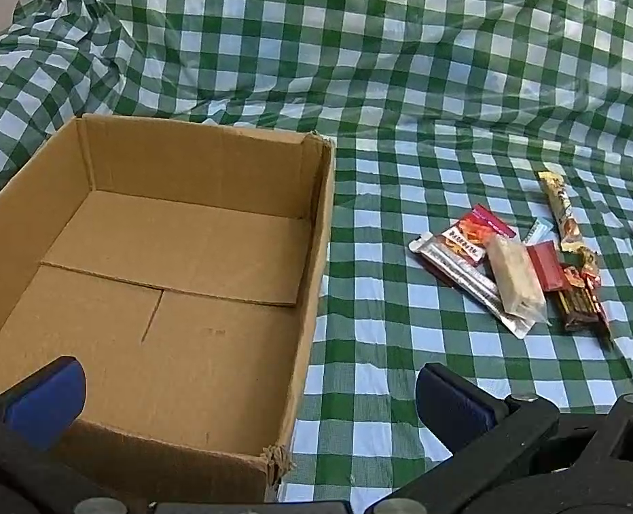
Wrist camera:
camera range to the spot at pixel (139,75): 28 in
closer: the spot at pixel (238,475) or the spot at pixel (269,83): the spot at pixel (238,475)
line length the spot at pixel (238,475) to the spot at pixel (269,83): 25 in
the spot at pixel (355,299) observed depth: 20 in
